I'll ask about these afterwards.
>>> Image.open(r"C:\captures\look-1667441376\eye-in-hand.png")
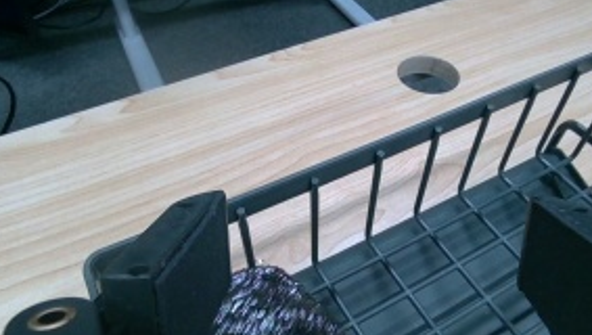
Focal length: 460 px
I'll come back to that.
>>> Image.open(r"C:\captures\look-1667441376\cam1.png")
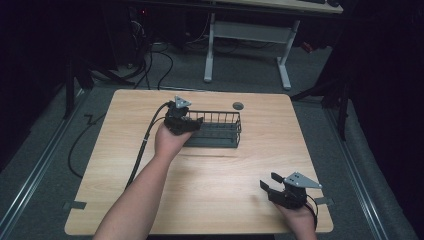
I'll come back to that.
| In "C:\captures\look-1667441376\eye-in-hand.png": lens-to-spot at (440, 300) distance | 19.9 centimeters |
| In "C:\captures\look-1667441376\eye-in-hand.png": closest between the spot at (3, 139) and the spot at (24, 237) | The spot at (24, 237) |
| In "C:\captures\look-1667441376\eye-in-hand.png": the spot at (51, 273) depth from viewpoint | 24.6 centimeters |
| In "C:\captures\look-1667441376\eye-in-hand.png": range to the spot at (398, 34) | 39.6 centimeters |
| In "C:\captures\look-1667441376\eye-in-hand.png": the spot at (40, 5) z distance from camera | 167.6 centimeters |
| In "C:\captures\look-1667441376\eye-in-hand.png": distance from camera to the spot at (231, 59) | 149.8 centimeters |
